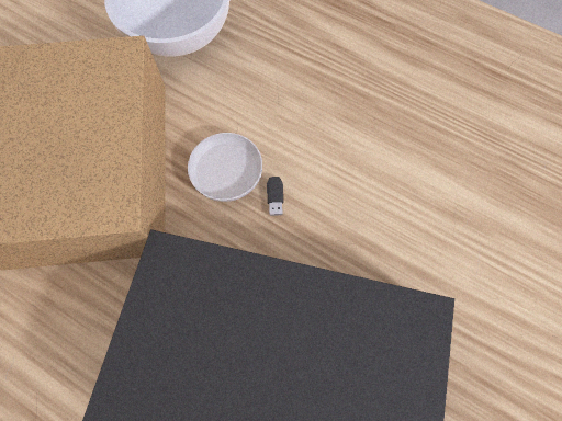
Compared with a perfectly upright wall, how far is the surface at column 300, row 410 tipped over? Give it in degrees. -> 90 deg
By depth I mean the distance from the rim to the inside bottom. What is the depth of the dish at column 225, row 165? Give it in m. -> 0.011 metres
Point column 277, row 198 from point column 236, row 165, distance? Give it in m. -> 0.054 metres
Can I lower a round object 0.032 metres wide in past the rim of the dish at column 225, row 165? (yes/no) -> yes
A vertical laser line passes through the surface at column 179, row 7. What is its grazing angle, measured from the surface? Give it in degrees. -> 53 deg
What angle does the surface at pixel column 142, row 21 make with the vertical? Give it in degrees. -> 47 deg
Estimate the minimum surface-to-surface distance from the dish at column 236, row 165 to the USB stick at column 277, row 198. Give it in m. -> 0.008 metres
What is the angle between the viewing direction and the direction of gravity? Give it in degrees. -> 20 deg
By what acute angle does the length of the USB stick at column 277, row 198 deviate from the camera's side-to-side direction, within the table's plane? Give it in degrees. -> 87 deg
